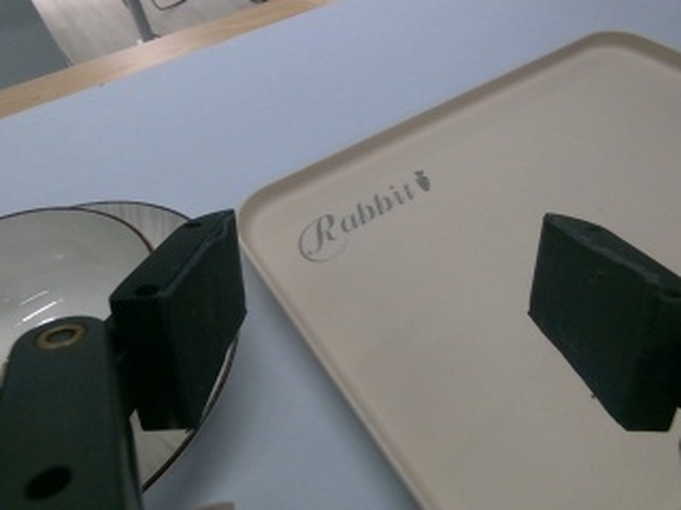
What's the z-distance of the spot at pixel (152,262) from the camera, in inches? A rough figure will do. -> 3 in
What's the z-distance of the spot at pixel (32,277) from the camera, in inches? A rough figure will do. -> 8 in
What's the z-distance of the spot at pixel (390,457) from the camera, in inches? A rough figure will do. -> 7 in
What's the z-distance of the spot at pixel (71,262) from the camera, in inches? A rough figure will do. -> 8 in
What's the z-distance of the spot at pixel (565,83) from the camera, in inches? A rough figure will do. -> 14 in
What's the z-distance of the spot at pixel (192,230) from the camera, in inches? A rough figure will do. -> 4 in
